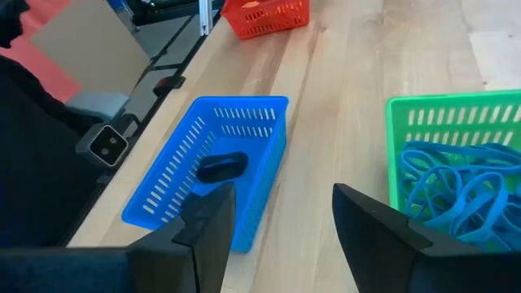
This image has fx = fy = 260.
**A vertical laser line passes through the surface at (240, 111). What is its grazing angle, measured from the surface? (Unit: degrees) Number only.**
10

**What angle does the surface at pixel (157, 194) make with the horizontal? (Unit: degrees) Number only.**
81

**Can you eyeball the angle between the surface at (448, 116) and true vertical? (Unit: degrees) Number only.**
10

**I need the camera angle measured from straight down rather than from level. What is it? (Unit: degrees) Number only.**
43

